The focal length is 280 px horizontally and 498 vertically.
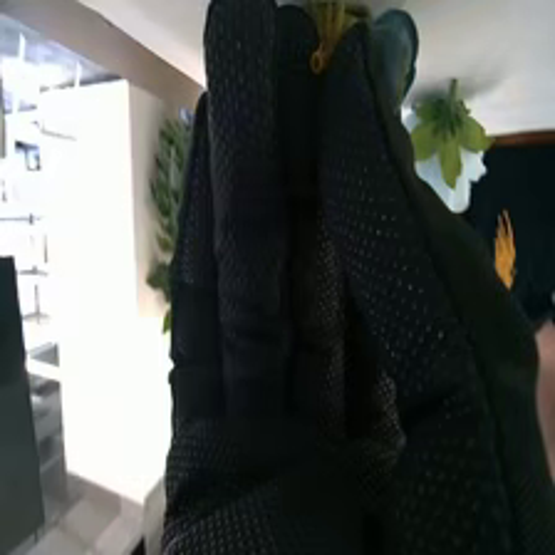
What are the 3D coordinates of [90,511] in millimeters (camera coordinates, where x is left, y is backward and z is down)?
(1843, -2691, 1289)

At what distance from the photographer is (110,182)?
2364mm

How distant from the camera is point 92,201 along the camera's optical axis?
2412 millimetres

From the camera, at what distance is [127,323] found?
2.424 m

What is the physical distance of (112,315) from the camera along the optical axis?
2.448 metres

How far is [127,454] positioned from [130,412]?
239 millimetres

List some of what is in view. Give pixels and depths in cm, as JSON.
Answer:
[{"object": "leafy green sprig", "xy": [164, 199], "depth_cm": 250.2}]

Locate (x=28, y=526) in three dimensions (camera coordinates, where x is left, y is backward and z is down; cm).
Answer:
(54.1, -59.8, 30.3)

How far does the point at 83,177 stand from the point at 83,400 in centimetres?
115.4

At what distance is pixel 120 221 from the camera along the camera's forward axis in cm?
236.8

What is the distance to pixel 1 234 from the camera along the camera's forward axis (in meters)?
2.615

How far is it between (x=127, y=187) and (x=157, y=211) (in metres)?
0.286

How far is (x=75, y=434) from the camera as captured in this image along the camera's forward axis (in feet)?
8.640

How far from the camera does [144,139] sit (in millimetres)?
2410

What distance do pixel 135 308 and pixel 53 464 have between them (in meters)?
1.387
